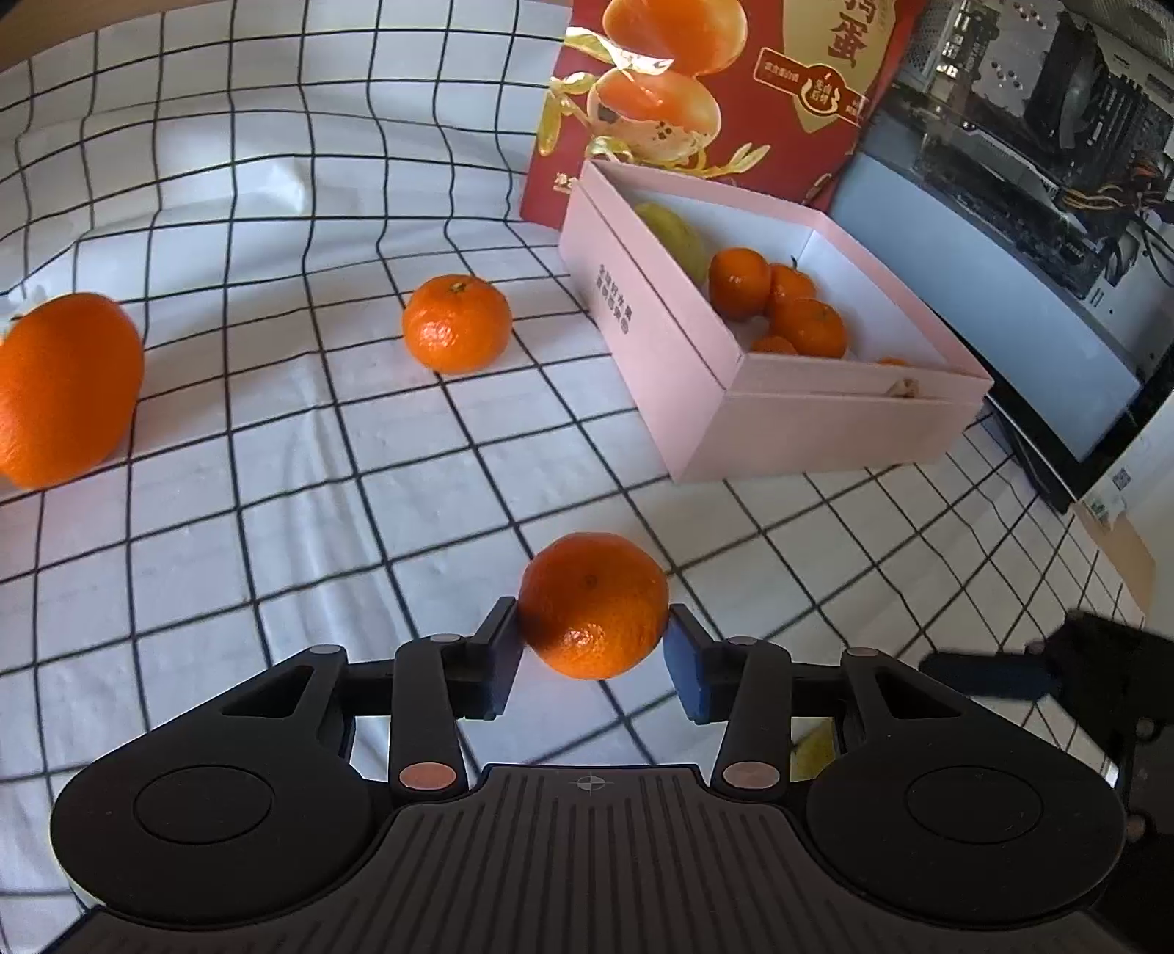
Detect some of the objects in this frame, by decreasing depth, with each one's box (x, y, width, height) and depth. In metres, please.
- red gift bag: [522, 0, 403, 227], 0.283 m
- green fruit: [634, 202, 76, 85], 0.268 m
- pink box: [559, 161, 433, 320], 0.221 m

